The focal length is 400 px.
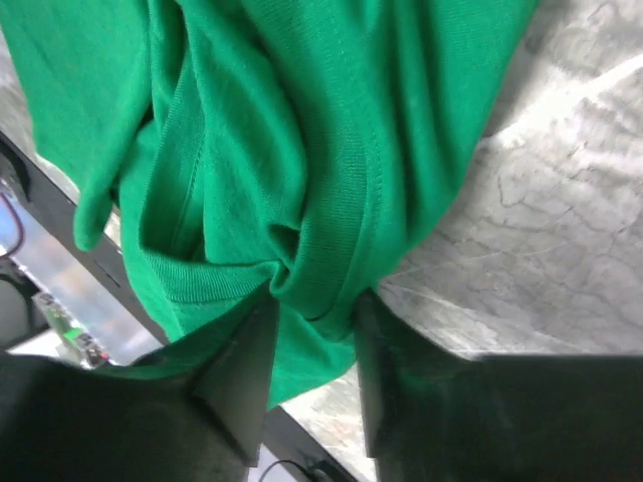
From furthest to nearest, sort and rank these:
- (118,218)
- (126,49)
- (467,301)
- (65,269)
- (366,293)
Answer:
(65,269) → (118,218) → (126,49) → (467,301) → (366,293)

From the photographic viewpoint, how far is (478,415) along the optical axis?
0.031m

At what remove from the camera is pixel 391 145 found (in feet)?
0.340

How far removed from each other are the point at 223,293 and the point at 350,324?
49 mm

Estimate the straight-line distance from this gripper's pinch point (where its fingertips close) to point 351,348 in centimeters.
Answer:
2.9

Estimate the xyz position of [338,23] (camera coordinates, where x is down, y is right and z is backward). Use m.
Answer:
(-0.053, 0.002, -0.096)

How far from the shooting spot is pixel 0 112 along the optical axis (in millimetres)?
360

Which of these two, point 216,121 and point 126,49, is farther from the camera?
point 126,49

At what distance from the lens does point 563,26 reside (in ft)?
0.288

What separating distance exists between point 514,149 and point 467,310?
0.220 feet

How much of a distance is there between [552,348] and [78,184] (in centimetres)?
34.3

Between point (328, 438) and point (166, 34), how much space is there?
0.958 feet

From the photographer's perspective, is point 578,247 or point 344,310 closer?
point 578,247

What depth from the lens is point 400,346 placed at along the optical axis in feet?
0.277

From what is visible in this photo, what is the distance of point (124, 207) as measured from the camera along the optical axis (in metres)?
0.245

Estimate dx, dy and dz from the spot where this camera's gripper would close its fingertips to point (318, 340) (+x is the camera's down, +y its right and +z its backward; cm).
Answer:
(2.1, 0.1, -0.5)

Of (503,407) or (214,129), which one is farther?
(214,129)

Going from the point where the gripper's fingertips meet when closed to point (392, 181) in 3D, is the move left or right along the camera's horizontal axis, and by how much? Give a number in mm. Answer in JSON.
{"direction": "right", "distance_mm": 22}

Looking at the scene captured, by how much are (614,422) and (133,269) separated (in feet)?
1.031

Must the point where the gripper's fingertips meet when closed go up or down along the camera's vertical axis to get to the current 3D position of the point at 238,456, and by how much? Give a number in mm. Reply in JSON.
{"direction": "down", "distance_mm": 26}

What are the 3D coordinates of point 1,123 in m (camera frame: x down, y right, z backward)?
(-0.111, -0.315, -0.375)

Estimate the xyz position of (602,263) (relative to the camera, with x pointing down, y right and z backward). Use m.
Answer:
(0.007, 0.077, -0.111)

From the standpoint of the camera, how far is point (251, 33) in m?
0.111

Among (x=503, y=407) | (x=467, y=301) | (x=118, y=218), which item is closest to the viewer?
(x=503, y=407)

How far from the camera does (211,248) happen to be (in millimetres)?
140

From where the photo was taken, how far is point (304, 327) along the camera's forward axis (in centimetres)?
15.1
